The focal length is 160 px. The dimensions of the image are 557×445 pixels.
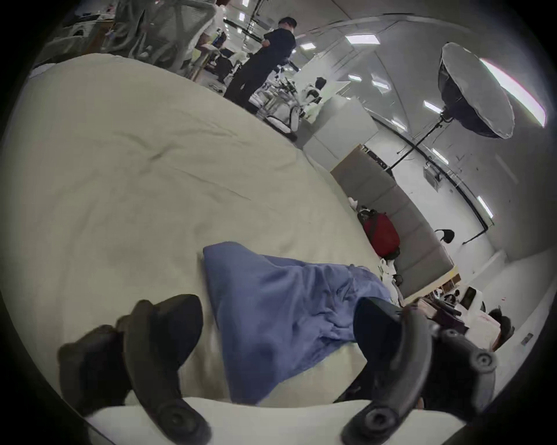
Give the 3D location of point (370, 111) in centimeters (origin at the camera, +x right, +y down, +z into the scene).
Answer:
(435.5, -531.7, 590.9)

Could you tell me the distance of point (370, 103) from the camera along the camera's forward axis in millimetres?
5434

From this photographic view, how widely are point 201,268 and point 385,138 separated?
8595mm

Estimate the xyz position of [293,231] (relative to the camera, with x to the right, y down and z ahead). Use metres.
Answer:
(0.028, 0.015, 0.318)

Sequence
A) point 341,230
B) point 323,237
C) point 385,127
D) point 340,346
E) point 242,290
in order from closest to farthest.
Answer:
1. point 242,290
2. point 340,346
3. point 323,237
4. point 341,230
5. point 385,127

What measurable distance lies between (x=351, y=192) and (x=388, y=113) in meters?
8.28

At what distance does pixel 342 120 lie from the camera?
2700mm

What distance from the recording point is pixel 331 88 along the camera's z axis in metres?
2.87

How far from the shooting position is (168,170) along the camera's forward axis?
0.618ft

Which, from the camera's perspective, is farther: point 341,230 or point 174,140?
point 341,230

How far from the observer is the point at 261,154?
47.2cm

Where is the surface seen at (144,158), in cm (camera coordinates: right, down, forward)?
(-18.5, -8.9, 16.6)

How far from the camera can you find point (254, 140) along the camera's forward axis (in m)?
0.51

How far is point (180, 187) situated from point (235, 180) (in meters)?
0.11

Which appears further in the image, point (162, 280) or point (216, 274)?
point (216, 274)

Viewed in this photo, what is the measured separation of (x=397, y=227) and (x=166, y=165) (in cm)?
109.6

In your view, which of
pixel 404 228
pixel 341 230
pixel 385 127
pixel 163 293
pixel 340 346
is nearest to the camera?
pixel 163 293

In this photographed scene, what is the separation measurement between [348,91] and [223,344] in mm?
8034

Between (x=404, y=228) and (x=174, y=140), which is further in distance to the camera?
(x=404, y=228)

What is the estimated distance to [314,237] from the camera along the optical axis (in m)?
0.36

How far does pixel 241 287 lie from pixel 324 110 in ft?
13.04

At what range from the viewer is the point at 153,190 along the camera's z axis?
0.16 metres

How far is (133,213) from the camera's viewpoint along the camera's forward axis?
12.5 cm
